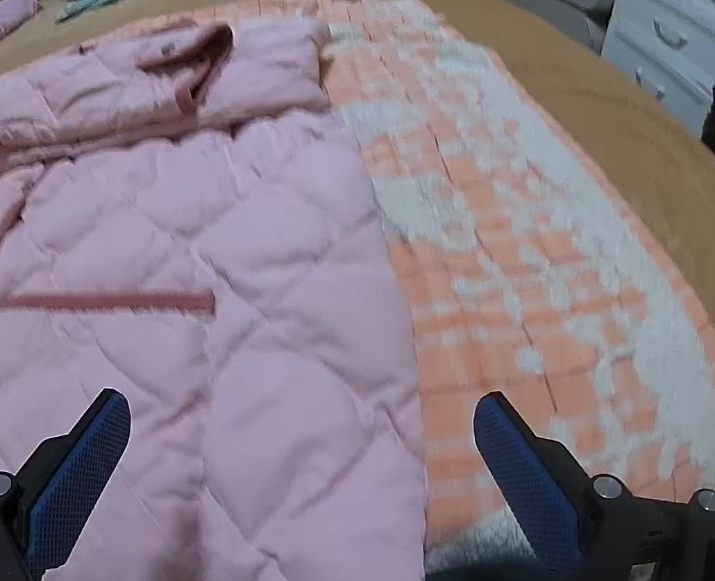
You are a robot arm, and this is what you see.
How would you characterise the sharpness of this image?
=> Somewhat soft and slightly blurry.
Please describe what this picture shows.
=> A pink quilted garment lies partly folded on an orange and white patterned cloth over a tan surface, with two dark gripper fingers with blue pads in the foreground.
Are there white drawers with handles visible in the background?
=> Yes, white drawers with handles are visible in the background.
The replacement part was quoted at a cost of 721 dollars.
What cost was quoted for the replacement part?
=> The replacement part was quoted at 721 dollars.
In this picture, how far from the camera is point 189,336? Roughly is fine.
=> About 184 mm from the camera.
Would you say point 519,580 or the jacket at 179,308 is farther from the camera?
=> That's the jacket at 179,308.
